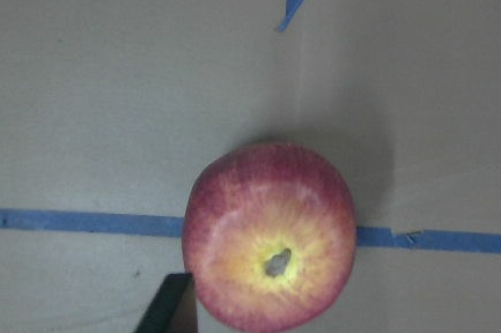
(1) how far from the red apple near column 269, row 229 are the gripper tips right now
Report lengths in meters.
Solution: About 0.056 m
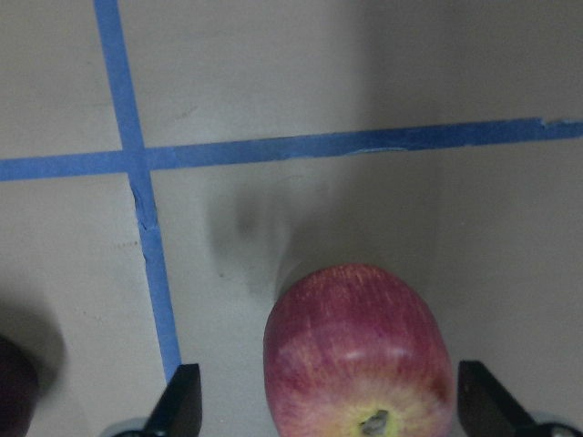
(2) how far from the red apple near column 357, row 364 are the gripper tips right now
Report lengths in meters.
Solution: About 0.023 m
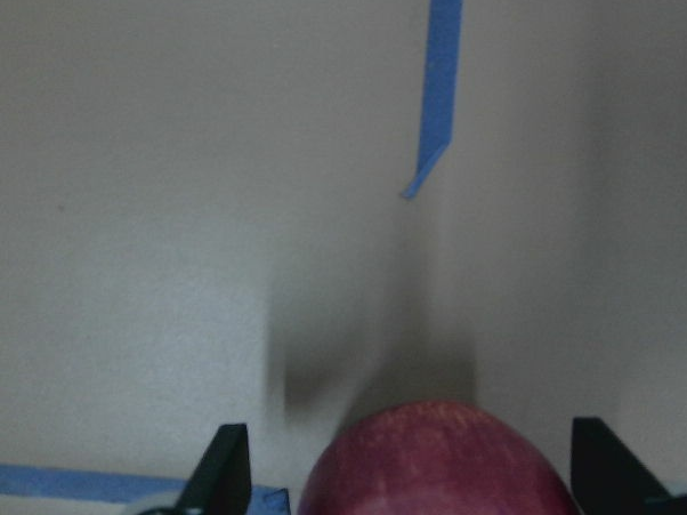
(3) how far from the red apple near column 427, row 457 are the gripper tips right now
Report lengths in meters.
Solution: About 0.031 m
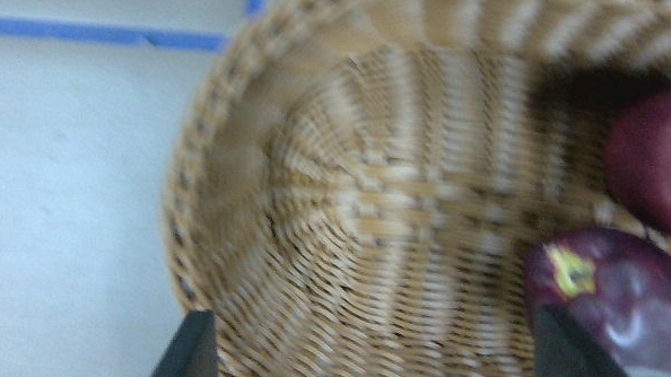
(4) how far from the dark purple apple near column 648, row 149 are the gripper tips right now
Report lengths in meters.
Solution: About 0.159 m
